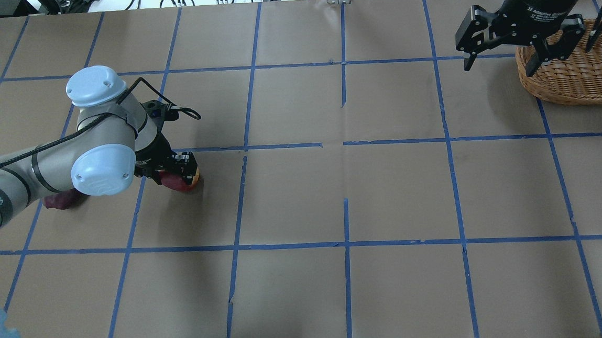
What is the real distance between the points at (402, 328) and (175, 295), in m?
0.467
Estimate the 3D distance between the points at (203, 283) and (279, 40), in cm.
65.7
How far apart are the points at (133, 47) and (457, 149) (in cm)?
93.2
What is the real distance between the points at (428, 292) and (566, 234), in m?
0.319
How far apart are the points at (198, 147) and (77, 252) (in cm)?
34.2
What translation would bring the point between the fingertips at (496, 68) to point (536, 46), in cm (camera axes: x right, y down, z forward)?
2.0, -1.2, -7.2
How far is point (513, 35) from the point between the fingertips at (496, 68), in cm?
9.2
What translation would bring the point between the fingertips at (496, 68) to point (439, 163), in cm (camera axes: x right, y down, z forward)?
-0.4, 15.6, 29.5
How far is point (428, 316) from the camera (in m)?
0.718
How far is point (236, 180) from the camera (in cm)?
86.2
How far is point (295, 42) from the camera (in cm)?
102.6
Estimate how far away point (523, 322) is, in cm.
70.7
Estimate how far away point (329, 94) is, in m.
0.944
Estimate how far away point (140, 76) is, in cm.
99.2
